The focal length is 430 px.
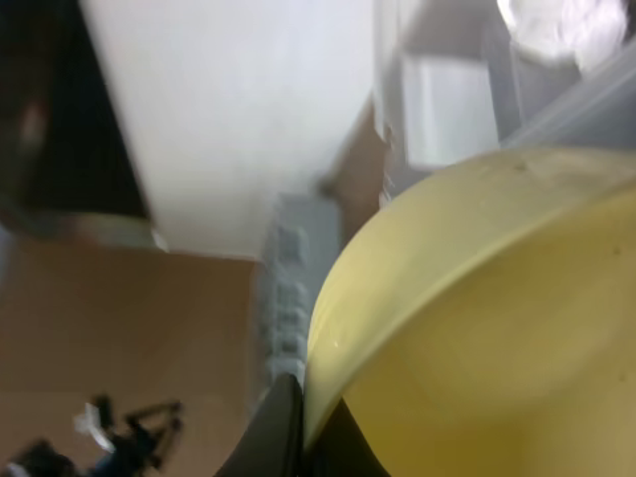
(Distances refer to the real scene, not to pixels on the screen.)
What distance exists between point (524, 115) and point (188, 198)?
77.5 centimetres

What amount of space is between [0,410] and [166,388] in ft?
1.287

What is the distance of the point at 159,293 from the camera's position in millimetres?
1203

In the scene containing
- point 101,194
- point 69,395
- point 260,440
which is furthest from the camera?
point 69,395

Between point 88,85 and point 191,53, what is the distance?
18.3 centimetres

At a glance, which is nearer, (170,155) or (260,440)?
(260,440)

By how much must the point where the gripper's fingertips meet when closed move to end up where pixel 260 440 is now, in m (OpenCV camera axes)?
(-0.005, -0.005, -0.031)

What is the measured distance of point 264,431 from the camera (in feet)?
0.218

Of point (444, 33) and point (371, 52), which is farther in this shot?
point (371, 52)

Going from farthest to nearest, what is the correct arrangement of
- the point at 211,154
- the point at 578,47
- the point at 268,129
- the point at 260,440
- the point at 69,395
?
the point at 69,395 > the point at 211,154 > the point at 268,129 > the point at 578,47 > the point at 260,440

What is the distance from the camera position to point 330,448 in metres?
0.062

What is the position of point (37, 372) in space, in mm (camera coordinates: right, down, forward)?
(-716, 344, 1067)

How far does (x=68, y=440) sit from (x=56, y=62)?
2.968 ft

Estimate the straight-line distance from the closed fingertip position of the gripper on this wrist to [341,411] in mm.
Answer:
23

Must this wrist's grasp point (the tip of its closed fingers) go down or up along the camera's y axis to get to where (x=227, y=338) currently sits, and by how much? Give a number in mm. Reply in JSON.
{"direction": "down", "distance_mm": 246}

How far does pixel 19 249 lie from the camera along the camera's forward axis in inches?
45.71

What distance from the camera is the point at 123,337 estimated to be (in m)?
1.142

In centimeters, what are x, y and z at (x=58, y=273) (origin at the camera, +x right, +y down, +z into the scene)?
(-71.8, 9.7, 116.3)

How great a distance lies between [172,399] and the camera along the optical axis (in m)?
1.115

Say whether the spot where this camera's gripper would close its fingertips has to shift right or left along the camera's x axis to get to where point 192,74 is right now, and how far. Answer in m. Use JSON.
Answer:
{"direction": "left", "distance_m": 0.170}

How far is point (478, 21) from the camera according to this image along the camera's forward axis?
29.5 centimetres

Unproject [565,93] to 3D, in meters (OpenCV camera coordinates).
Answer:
(0.140, -0.083, 0.248)

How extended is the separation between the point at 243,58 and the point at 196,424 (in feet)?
3.048

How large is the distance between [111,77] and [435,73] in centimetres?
49.7

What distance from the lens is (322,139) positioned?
0.738 metres

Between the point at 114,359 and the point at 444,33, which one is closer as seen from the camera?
the point at 444,33

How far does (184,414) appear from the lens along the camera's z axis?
3.638 ft
